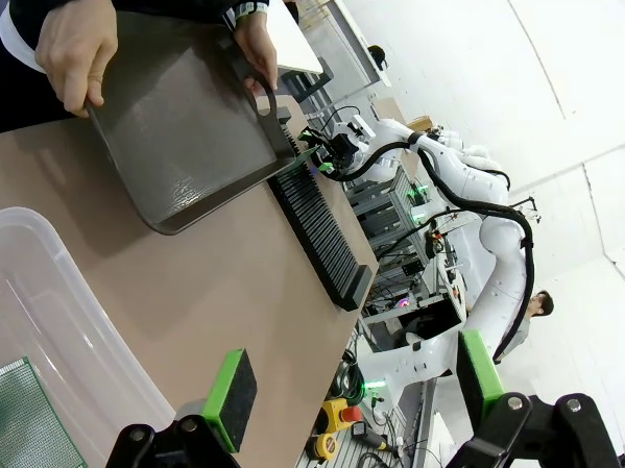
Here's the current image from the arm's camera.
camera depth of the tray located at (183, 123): 19.9 in
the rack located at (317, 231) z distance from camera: 33.4 in
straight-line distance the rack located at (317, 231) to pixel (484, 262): 81.3 in
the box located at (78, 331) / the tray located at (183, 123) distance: 13.1 in
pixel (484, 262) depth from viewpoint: 98.7 in
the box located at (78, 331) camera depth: 10.8 in
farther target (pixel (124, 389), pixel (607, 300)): Pixel (607, 300)
